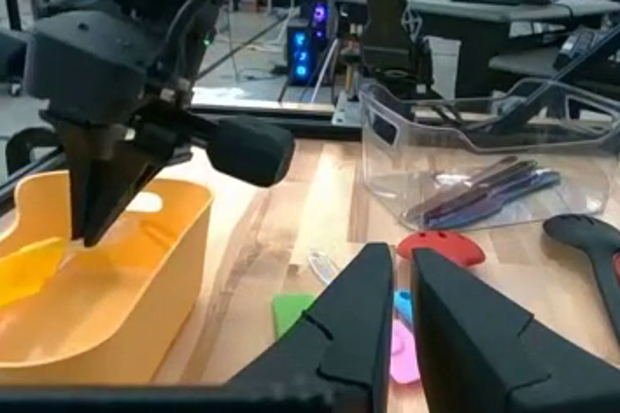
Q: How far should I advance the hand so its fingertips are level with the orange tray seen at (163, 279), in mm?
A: About 178 millimetres.
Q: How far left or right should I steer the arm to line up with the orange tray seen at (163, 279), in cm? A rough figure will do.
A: About 11 centimetres left, I think.
